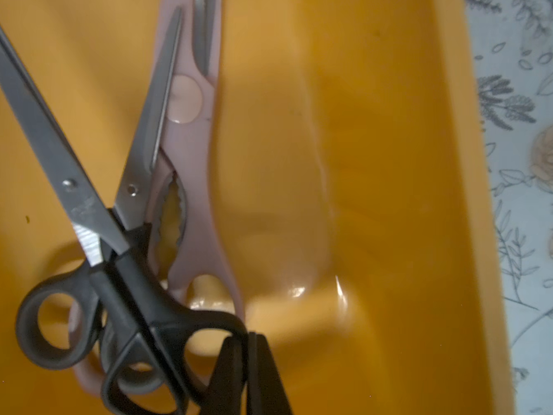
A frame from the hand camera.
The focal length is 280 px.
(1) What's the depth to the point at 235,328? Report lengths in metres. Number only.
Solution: 0.094
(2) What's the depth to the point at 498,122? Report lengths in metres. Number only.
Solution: 0.132
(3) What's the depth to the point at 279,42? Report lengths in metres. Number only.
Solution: 0.106
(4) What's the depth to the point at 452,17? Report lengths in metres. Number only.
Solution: 0.054
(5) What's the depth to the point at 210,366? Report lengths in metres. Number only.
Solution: 0.128
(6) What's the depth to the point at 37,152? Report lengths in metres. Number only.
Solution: 0.071
